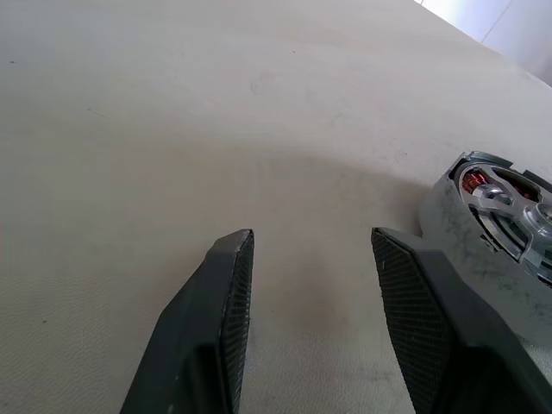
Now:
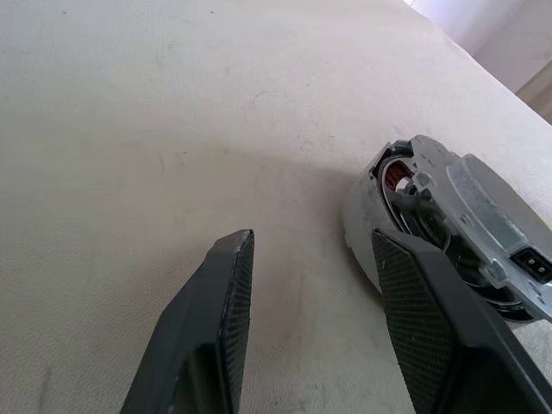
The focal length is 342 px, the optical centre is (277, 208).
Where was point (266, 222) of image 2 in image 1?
[347, 220]
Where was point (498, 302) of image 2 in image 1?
out of view
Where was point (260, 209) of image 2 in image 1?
[341, 209]
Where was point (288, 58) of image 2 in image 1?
[362, 87]
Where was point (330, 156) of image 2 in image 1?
[405, 170]
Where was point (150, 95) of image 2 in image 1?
[246, 115]
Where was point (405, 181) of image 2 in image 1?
[483, 185]
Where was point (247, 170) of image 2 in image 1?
[329, 177]
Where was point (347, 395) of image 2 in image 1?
hidden
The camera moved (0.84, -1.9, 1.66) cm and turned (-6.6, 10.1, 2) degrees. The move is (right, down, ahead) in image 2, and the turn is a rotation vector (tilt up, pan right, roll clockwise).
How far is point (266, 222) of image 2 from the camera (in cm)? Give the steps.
Same point in image 1: (347, 220)
Lens distortion: small
With the camera's turn undone = (347, 220) rotated by (6.6, -10.1, -2) degrees = (286, 179)
Shift in y = 179 - 222 = -43 px
Pixels from centre = 179 - 208 = -29 px
Depth = (focal length * move down - pixels from centre * move ahead) / shift = (342 * (-1.9) - (-29) * 1.66) / (-43) = (-649.8 - (-48.14)) / (-43) = -601.66 / (-43) = 14.0 cm
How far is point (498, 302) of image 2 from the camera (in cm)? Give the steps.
Same point in image 1: out of view, so can't triangulate
Depth: about 10.9 cm
